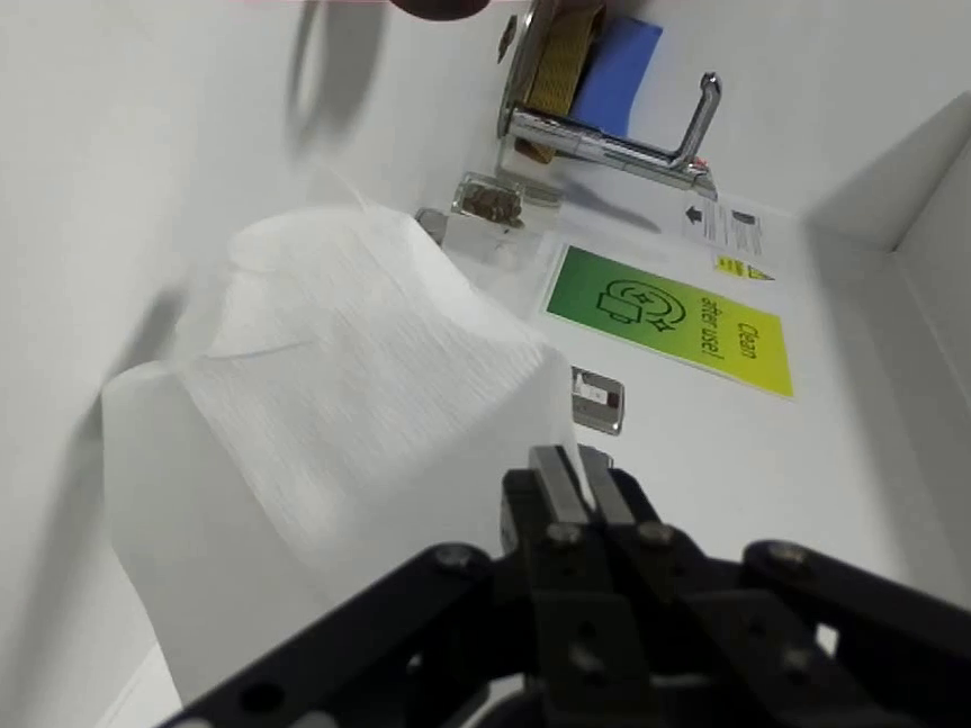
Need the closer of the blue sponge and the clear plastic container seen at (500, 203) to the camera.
clear plastic container
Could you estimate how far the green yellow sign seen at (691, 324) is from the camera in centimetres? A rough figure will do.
93
